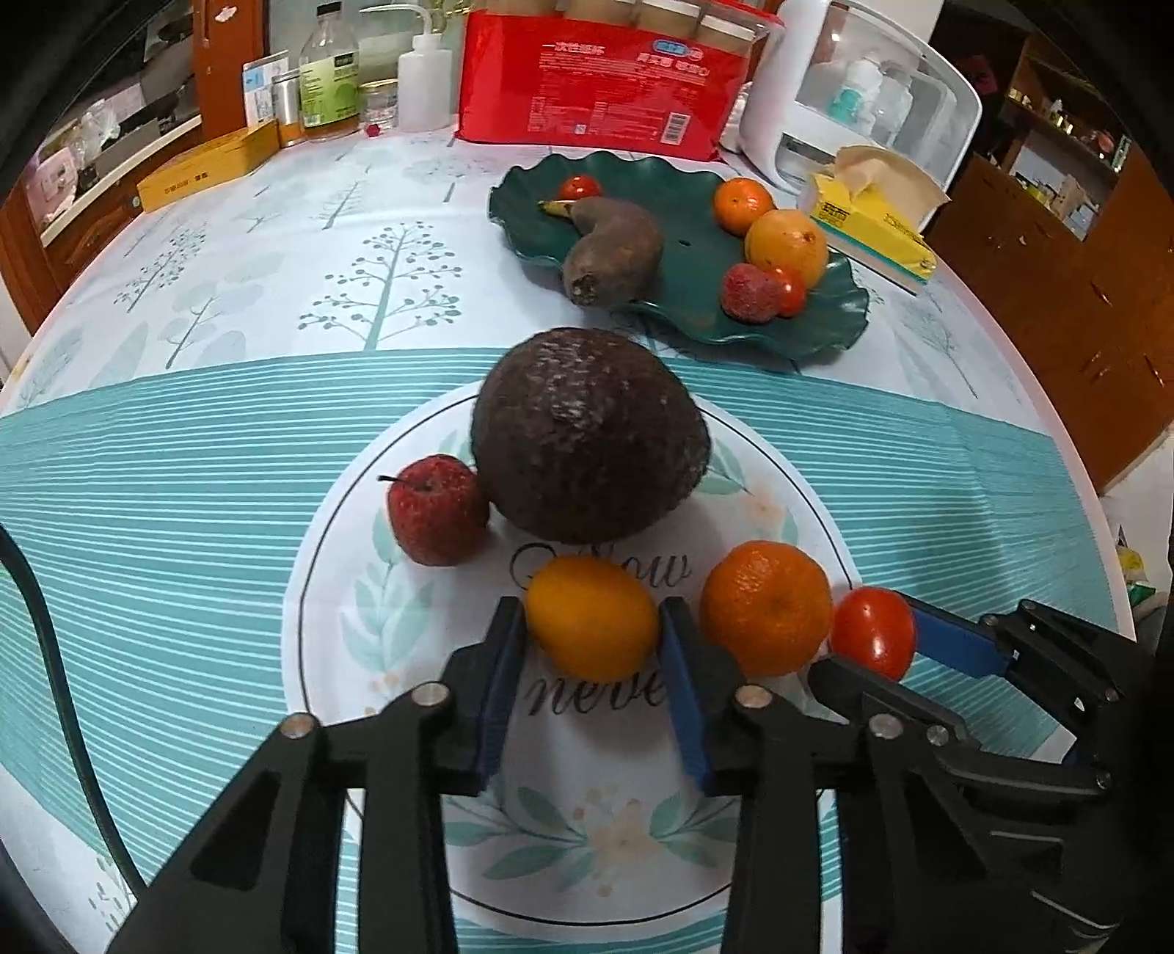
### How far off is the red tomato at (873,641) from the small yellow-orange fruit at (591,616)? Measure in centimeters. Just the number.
9.2

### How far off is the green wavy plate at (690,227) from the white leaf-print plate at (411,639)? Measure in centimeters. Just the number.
29.4

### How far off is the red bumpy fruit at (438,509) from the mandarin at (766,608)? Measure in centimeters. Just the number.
9.0

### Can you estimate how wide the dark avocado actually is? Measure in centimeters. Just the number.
5.9

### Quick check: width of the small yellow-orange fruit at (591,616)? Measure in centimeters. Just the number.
3.0

